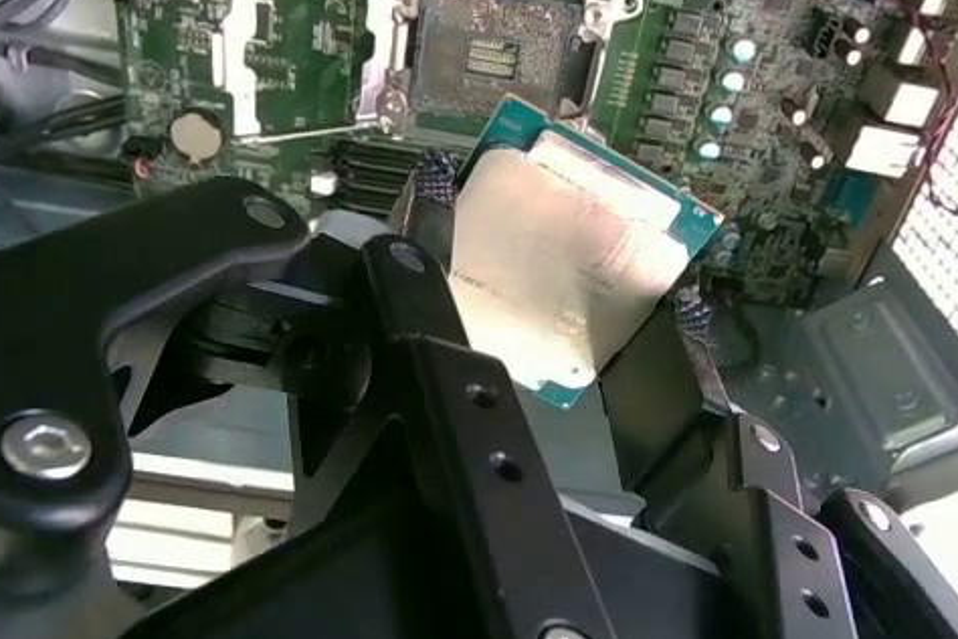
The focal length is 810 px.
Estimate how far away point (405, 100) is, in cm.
31.3
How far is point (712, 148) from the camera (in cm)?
31.9
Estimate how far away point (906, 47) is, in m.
0.29
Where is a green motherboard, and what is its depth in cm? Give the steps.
Position in the image: (334, 5)
Endpoints: (128, 73), (864, 73)
Size in the image = 864 - 128 = 736 px
Actual size ~ 28.6 cm
Depth = focal length * actual size / size in the image = 810 * 28.6 / 736 = 31.5 cm
